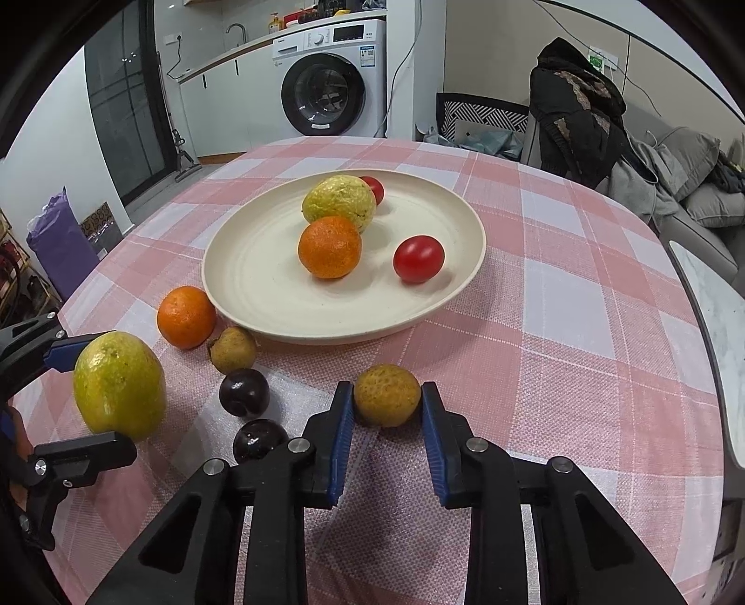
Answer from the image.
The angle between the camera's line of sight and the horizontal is 47 degrees.
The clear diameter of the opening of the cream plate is 188 mm.
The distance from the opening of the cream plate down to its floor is 23 mm.
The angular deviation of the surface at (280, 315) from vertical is 82 degrees.
